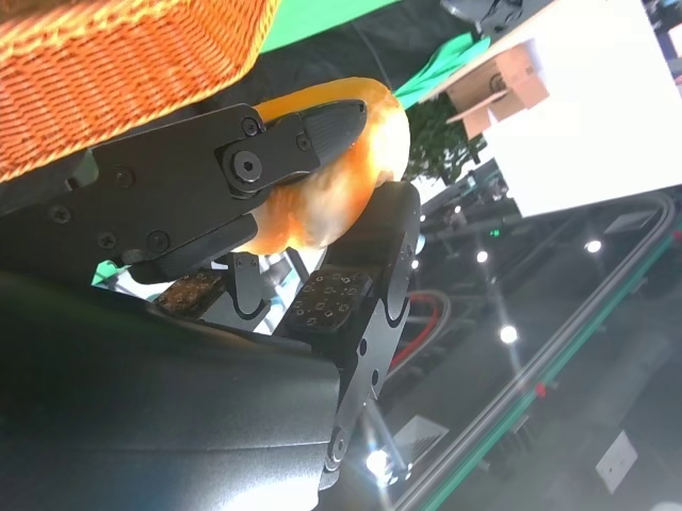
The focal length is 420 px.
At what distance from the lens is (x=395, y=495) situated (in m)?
3.099

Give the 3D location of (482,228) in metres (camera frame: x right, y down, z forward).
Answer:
(2.072, -0.396, 6.347)

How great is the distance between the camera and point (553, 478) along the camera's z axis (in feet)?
8.745

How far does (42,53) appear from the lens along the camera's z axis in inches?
13.54

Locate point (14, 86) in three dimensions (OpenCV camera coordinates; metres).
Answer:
(-0.277, -0.139, 0.340)

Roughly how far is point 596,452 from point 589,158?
189.7 cm

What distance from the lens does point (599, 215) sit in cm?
492.9

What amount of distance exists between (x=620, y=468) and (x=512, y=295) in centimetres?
217.1

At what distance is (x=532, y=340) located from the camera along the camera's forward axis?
3.725m

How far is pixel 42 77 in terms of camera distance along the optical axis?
34.9 centimetres

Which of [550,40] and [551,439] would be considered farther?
[551,439]

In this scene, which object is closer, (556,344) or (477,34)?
(477,34)

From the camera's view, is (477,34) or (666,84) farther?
(666,84)

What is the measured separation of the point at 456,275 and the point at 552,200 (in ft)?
10.809

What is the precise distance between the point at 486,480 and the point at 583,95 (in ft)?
8.449

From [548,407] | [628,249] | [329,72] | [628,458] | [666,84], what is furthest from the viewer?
[628,249]

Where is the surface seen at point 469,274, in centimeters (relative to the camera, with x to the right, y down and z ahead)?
(164.8, 27.0, 557.9)

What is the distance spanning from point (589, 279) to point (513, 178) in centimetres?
193.9

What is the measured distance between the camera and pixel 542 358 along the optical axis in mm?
3286

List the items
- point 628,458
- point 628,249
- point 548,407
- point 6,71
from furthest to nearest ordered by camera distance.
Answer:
point 628,249
point 548,407
point 628,458
point 6,71

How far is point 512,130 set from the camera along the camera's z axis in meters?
2.526

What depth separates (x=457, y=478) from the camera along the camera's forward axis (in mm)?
2991

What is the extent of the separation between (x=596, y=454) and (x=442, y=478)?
3.408ft
